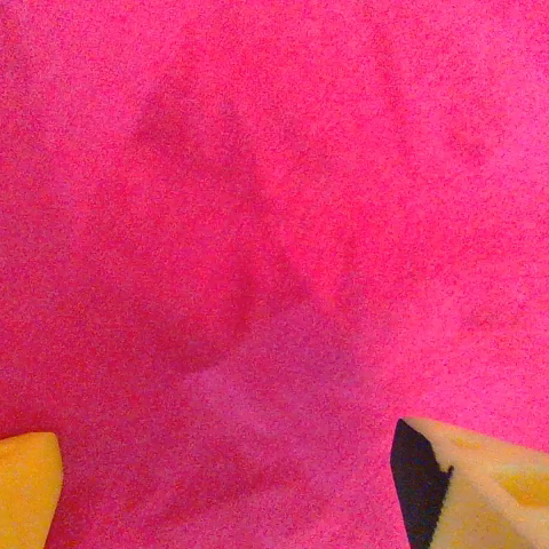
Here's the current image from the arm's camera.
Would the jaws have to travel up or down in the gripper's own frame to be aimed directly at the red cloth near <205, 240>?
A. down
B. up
B
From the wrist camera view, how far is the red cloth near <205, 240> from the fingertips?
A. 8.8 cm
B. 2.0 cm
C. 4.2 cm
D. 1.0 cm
C
